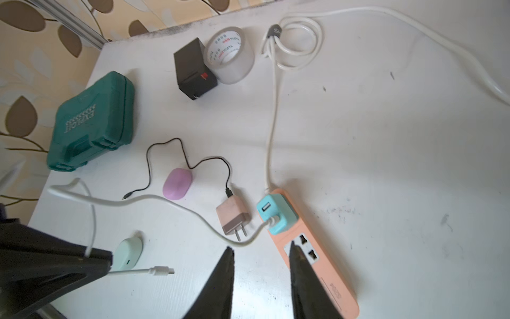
Query: Could you tell me how far to the left or right the teal adapter at 275,215 is from the fingers? I need it in mm. Roughly is fine. Don't use digits.
Result: Nineteen millimetres to the right
Query: What about the mint case at 129,253, within 190 millimetres of the jaw tips? Write 1 for yes and 0 for no.
Result: 0
Query: With 76 millimetres more along my pointing direction, would I still be short of the teal adapter at 275,215? Write 1 for yes and 0 for no.
Result: 1
